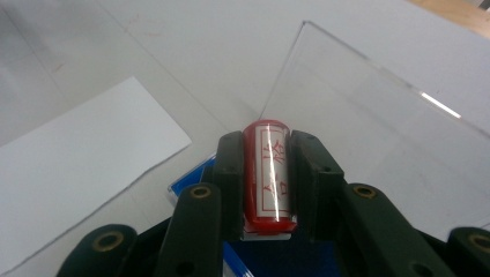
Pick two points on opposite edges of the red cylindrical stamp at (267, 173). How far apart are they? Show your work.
True span ≈ 4.0 cm
Edge pixels: (266, 120), (270, 234)
Span in the image = √((270 − 266)² + (234 − 120)²) = 114 px
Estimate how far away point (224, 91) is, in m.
0.240
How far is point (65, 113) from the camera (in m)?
0.225
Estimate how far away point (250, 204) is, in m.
0.082
